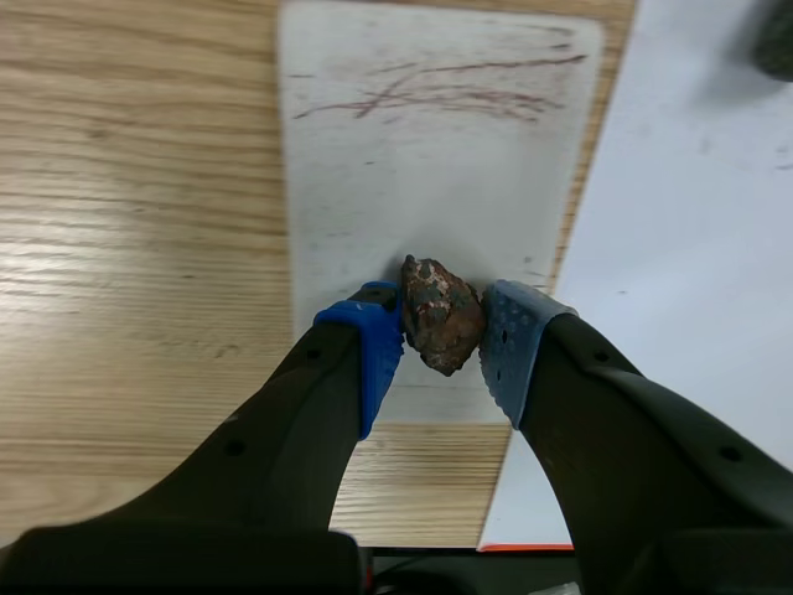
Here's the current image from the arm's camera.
The estimated width of the dark rock is 0.026m.
Seen from the camera, the dark rock lies at a depth of 0.126m.
